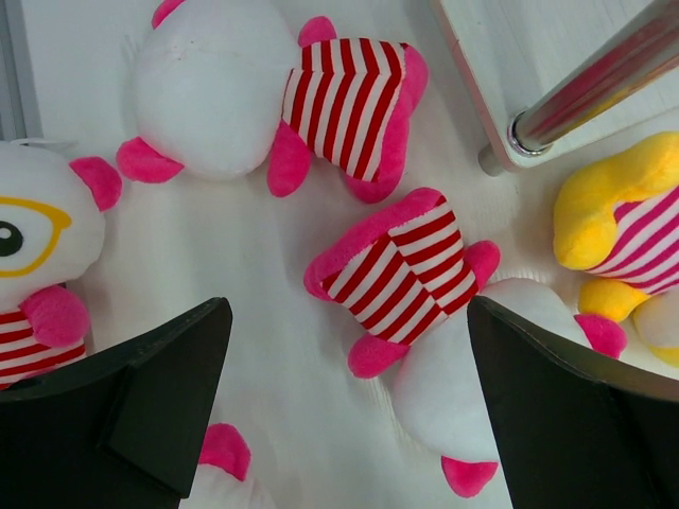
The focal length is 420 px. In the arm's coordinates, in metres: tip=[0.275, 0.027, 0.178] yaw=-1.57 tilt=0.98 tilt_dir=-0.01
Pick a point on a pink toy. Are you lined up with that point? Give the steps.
Pink toy: pixel (347, 94)
Where the gripper would land, going straight down: (347, 304)
Gap right in the picture ≈ 0.000 m
Gap up in the picture ≈ 0.121 m
Picture right, in the arm's axes = (cos(yaw), sin(yaw)) = (cos(-1.57), sin(-1.57)) = (0.001, -1.000)
Picture up, in the arm's axes = (-sin(yaw), cos(yaw)) = (1.000, 0.001)
Move = gap right × picture right + gap up × picture up = 0.000 × (0.001, -1.000) + 0.121 × (1.000, 0.001) = (0.121, 0.000) m
New position = tip + move = (0.275, 0.027) + (0.121, 0.000) = (0.396, 0.027) m
Length of the move = √(0.121² + 0.000²) = 0.121 m
Lined up (within 0.02 m)? 0.121 ≥ 0.02, so no
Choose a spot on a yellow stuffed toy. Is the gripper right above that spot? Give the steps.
Yellow stuffed toy: pixel (616, 211)
Where the gripper would land, going straight down: (347, 304)
Gap right in the picture ≈ 0.170 m
Gap up in the picture ≈ 0.058 m
Picture right, in the arm's axes = (cos(yaw), sin(yaw)) = (cos(-1.57), sin(-1.57)) = (0.001, -1.000)
Picture up, in the arm's axes = (-sin(yaw), cos(yaw)) = (1.000, 0.001)
Move = gap right × picture right + gap up × picture up = 0.170 × (0.001, -1.000) + 0.058 × (1.000, 0.001) = (0.058, -0.170) m
New position = tip + move = (0.275, 0.027) + (0.058, -0.170) = (0.333, -0.143) m
Length of the move = √(0.058² + (-0.170)²) = 0.180 m
Lined up (within 0.02 m)? 0.180 ≥ 0.02, so no
